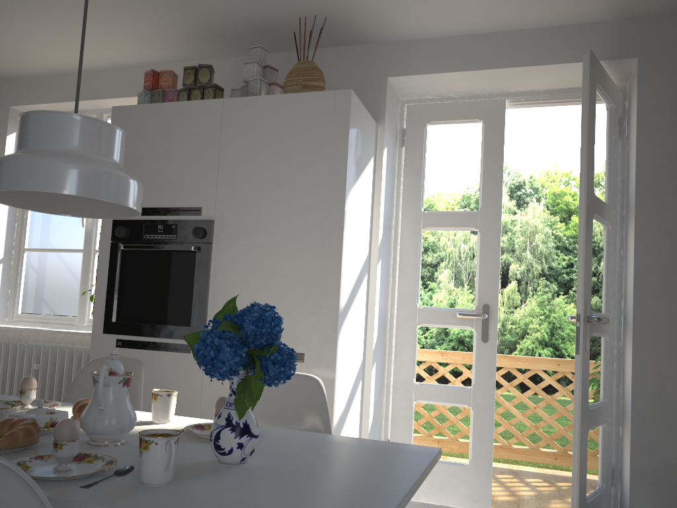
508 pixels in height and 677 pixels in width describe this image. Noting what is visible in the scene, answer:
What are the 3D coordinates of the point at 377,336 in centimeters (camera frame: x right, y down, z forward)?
(22, 33, 326)

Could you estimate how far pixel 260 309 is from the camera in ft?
4.26

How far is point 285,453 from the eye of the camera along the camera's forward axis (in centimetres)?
142

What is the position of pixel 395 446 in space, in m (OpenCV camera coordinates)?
(0.15, 0.46, 1.57)

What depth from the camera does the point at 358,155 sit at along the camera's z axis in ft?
9.59

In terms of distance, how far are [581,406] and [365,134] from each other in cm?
168

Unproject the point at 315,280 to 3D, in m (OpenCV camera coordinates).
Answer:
(-0.11, 0.02, 2.76)

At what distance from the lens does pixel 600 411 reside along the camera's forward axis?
9.38 feet

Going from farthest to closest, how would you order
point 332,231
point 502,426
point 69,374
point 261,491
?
point 502,426
point 69,374
point 332,231
point 261,491

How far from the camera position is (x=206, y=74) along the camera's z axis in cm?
312

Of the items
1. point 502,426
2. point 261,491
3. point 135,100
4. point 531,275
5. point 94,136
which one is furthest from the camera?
point 531,275

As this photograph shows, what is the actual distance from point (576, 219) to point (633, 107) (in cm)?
922

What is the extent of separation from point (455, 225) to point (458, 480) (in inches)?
56.7

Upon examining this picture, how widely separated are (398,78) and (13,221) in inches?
114

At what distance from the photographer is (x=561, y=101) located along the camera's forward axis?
3.33 m

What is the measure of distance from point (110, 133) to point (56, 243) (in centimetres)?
298

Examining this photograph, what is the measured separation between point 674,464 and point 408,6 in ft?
8.26

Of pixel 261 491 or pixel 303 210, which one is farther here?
pixel 303 210

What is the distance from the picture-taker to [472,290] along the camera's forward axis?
12.0 meters

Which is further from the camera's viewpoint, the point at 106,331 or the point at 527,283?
the point at 527,283

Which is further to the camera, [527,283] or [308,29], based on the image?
[527,283]

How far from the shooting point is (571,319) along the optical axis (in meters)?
2.72

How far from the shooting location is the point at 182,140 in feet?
10.0
